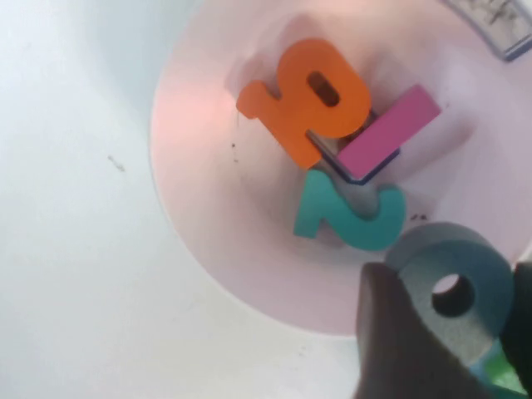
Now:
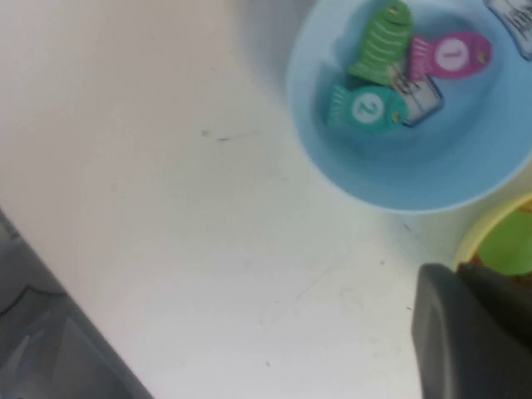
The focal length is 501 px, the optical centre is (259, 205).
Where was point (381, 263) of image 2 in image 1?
out of view
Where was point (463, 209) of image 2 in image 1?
out of view
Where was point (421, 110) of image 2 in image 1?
out of view
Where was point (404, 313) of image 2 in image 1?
out of view
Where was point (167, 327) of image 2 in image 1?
out of view
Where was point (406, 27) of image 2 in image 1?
out of view
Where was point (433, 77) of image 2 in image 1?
out of view
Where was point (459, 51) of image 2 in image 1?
out of view
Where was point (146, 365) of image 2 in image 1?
out of view
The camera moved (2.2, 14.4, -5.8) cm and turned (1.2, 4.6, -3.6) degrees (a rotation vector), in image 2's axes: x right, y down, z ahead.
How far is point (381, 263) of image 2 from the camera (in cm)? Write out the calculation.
Same point in image 1: out of view, so can't triangulate
Estimated depth ~ 29.1 cm
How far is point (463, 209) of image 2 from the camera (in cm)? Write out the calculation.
Same point in image 1: out of view, so can't triangulate
Estimated depth ~ 28.1 cm
